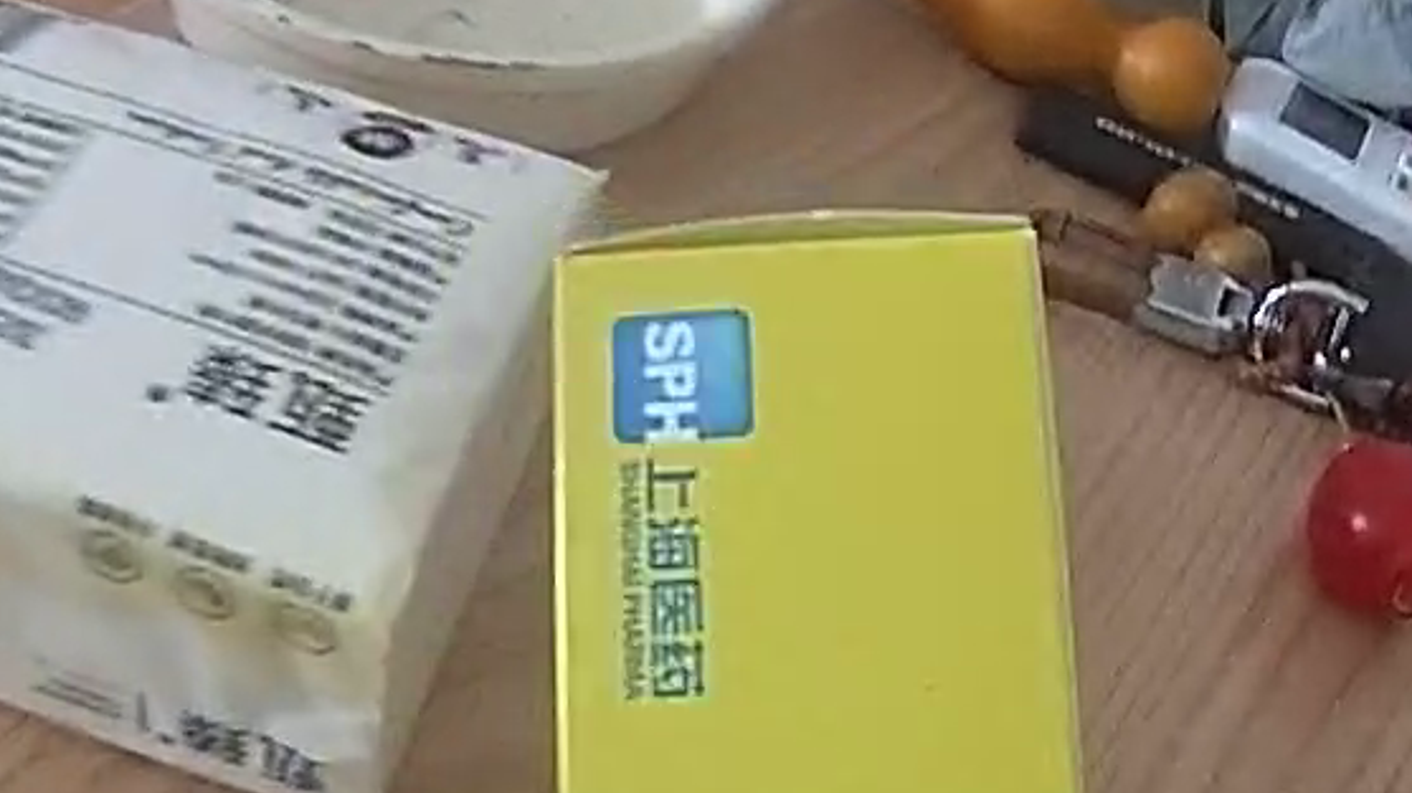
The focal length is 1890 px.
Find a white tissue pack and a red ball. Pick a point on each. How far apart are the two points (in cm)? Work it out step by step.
White tissue pack: pixel (84, 371), depth ≈ 20.6 cm
Red ball: pixel (1380, 520), depth ≈ 31.8 cm
Gap in the image plane ≈ 18.2 cm
Depth gap = 31.8 − 20.6 = 11.2 cm
Distance = √(gap in the image plane² + depth gap²) = √(18.2² + 11.2²) = 21.4 cm
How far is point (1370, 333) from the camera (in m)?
0.36
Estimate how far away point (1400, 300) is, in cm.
37.3
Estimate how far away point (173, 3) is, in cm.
32.5
